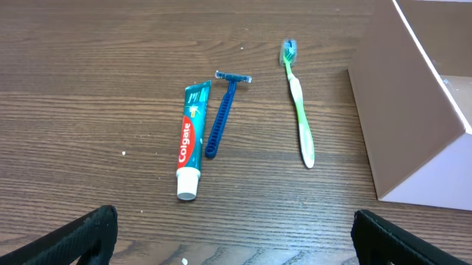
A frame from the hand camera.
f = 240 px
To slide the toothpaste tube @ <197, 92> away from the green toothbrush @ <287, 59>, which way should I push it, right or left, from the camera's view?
Left.
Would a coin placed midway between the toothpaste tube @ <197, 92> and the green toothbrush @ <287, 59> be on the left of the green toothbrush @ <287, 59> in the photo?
Yes.
